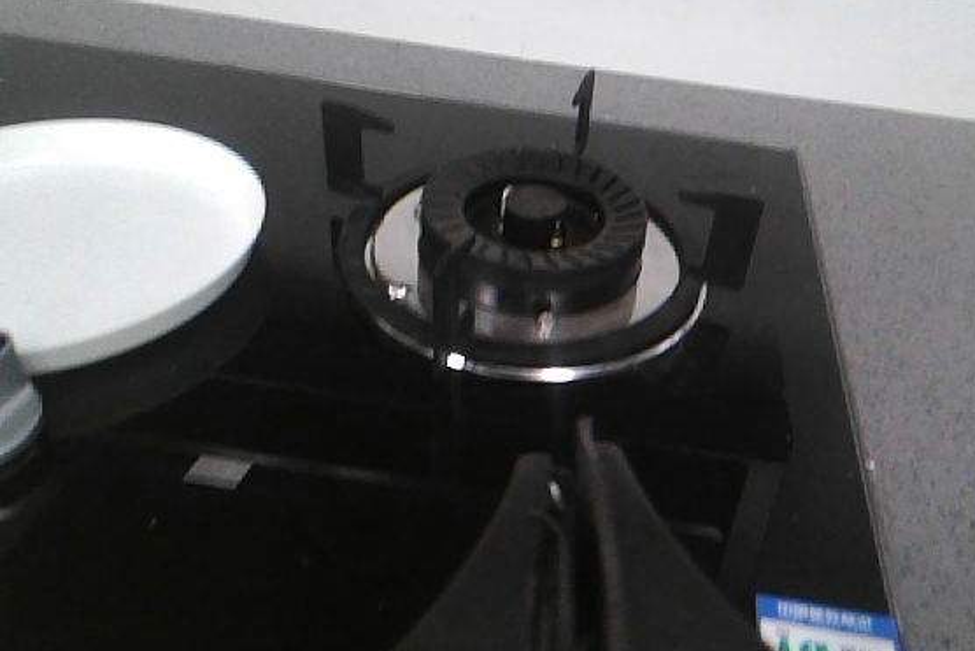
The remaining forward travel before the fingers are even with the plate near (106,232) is 298 millimeters.
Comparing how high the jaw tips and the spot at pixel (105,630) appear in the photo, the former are higher.
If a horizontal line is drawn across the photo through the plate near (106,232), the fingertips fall below it.
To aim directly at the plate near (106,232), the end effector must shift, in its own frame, down.
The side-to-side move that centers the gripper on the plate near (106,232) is 220 millimeters to the left.
